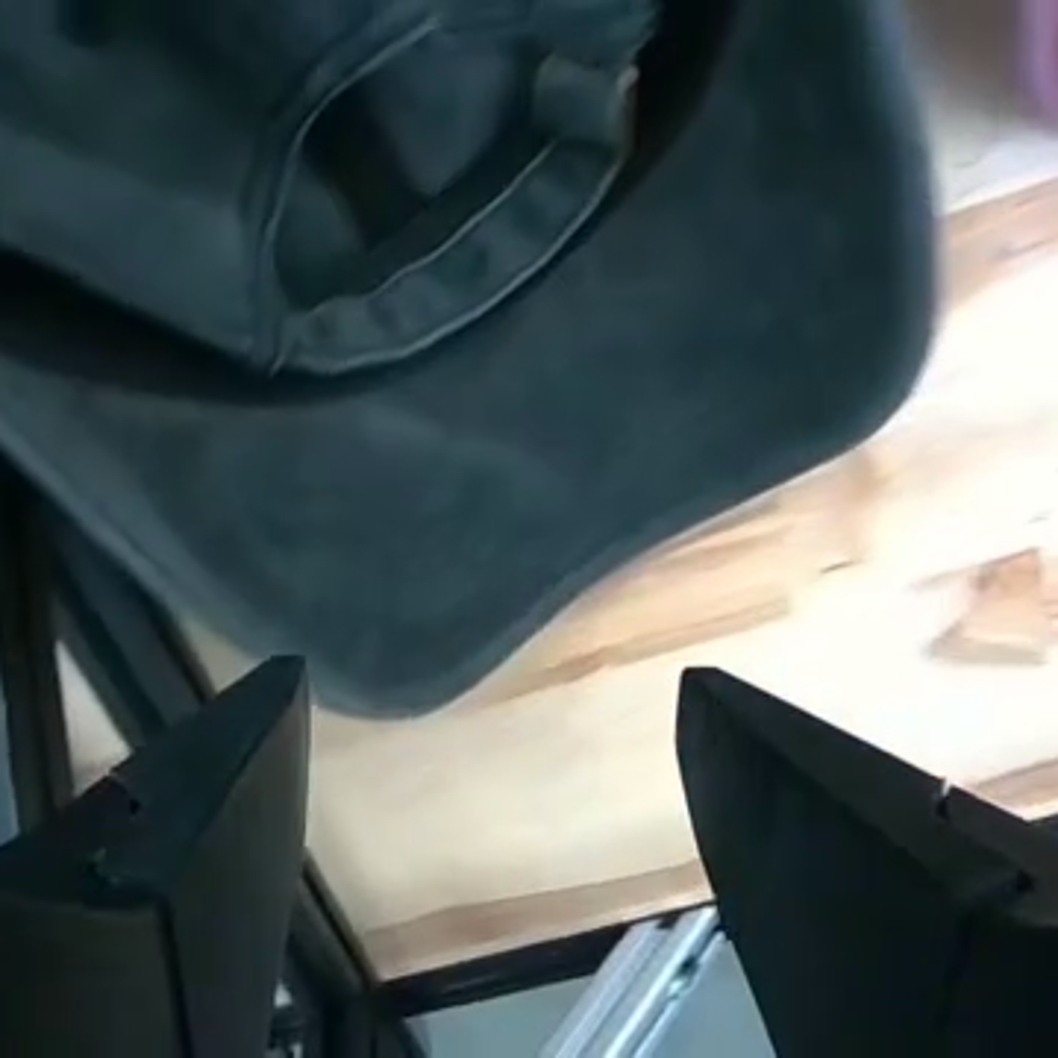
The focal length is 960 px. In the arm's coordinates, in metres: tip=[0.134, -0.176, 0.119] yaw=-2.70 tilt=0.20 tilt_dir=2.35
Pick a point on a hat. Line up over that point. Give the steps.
Hat: at (630, 354)
Where the gripper would land: (435, 375)
Error right in the picture ~ 0.042 m
Error up in the picture ~ 0.002 m
Picture right, in the arm's axes = (cos(yaw), sin(yaw)) = (cos(-2.70), sin(-2.70)) = (-0.904, -0.427)
Picture up, in the arm's axes = (-sin(yaw), cos(yaw)) = (0.427, -0.904)
Move = error right * picture right + error up * picture up = 0.042 * (-0.904, -0.427) + 0.002 * (0.427, -0.904) = (-0.037, -0.020) m
Target = tip + move = (0.134, -0.176) + (-0.037, -0.020) = (0.097, -0.196) m
Distance to move = sqrt((-0.037)**2 + (-0.020)**2) = 0.042 m
Lined up before moving (within 0.02 m)? 0.042 >= 0.02, so no
